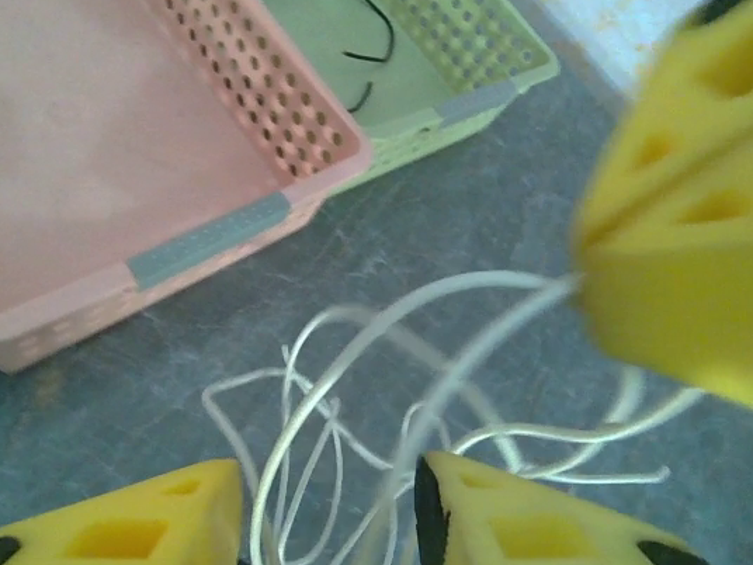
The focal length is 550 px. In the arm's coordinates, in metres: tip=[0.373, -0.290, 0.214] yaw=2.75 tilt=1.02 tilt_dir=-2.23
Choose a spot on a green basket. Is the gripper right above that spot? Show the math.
Green basket: at (468, 52)
Going straight down, the gripper lands at: (168, 548)
Error right in the image ≈ 0.188 m
Error up in the image ≈ 0.363 m
Image right, in the arm's axes = (cos(yaw), sin(yaw)) = (cos(2.75), sin(2.75)) = (-0.924, 0.382)
Image up, in the arm's axes = (-sin(yaw), cos(yaw)) = (-0.382, -0.924)
Move = error right × image right + error up × image up = 0.188 × (-0.924, 0.382) + 0.363 × (-0.382, -0.924) = (-0.312, -0.264) m
New position = tip + move = (0.373, -0.290) + (-0.312, -0.264) = (0.061, -0.554) m
Length of the move = √((-0.312)² + (-0.264)²) = 0.409 m
Lined up (within 0.02 m)? 0.409 ≥ 0.02, so no
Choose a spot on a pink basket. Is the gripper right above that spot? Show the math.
Pink basket: at (75, 170)
Going straight down, the gripper lands at: (168, 548)
Error right in the image ≈ -0.078 m
Error up in the image ≈ 0.194 m
Image right, in the arm's axes = (cos(yaw), sin(yaw)) = (cos(2.75), sin(2.75)) = (-0.924, 0.382)
Image up, in the arm's axes = (-sin(yaw), cos(yaw)) = (-0.382, -0.924)
Move = error right × image right + error up × image up = -0.078 × (-0.924, 0.382) + 0.194 × (-0.382, -0.924) = (-0.002, -0.209) m
New position = tip + move = (0.373, -0.290) + (-0.002, -0.209) = (0.371, -0.499) m
Length of the move = √((-0.002)² + (-0.209)²) = 0.209 m
Lined up (within 0.02 m)? 0.209 ≥ 0.02, so no
